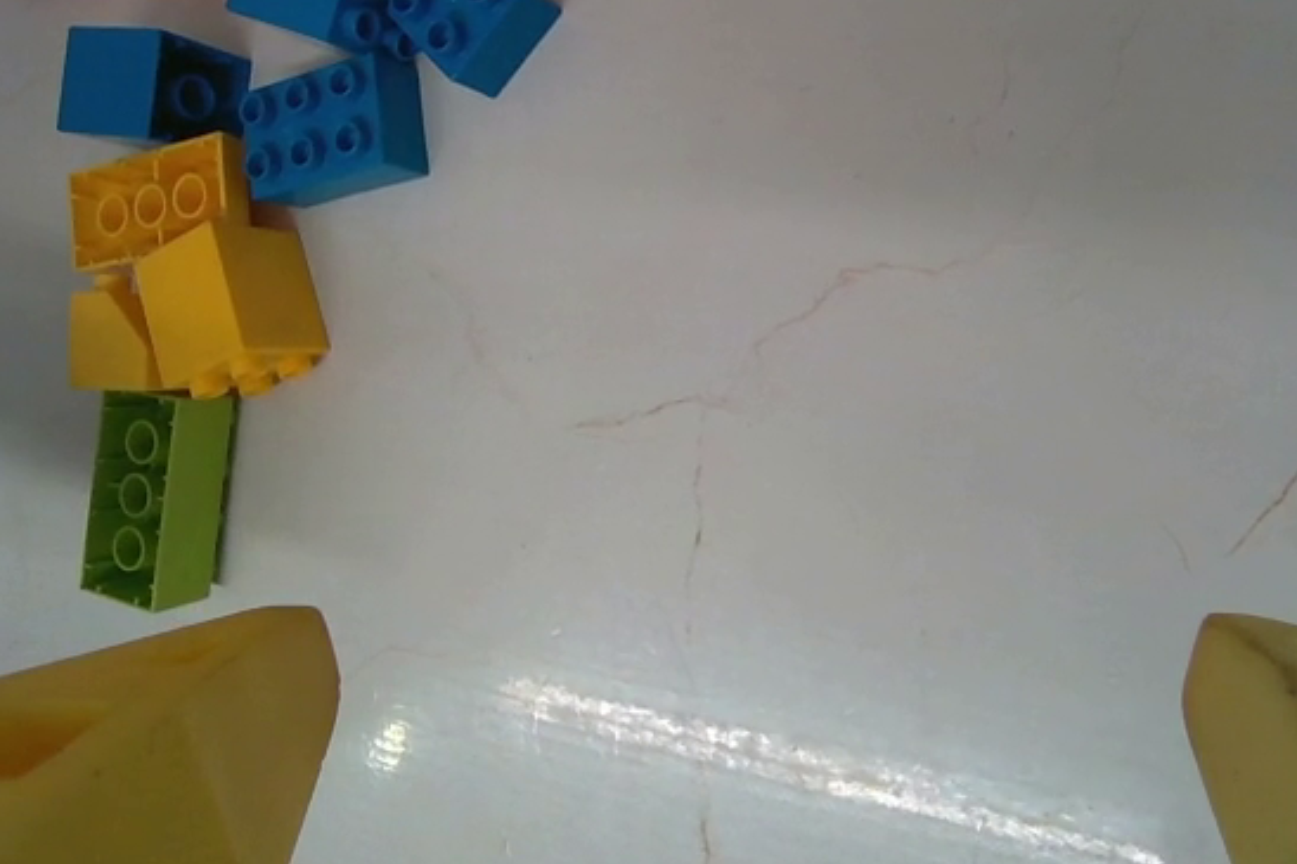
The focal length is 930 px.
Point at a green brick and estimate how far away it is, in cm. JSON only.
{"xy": [166, 448], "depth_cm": 27.3}
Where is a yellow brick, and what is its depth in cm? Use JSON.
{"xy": [228, 294], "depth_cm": 25.0}
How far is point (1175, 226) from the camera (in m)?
0.201
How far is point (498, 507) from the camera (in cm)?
25.6
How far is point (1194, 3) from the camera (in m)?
0.202
